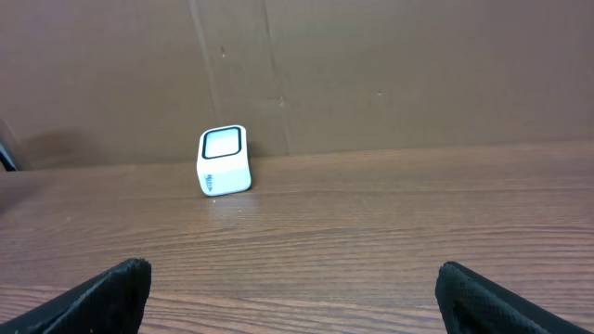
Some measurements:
Along the viewing direction, how far away is point column 255, row 221?
465 mm
Determine whether point column 134, row 55 is positioned at a distance of less than 1000 mm from the camera. Write 1 for yes and 0 for no.
1
Need depth of point column 559, row 252 from the camera.
323 mm
Tell me the distance between point column 141, row 161 and point column 559, row 252.
837 mm
is point column 141, row 161 nearer to camera compared to point column 119, row 51
Write 1 for yes and 0 for no.
0
Distance of point column 119, row 51 relative to point column 134, row 55?
36 mm
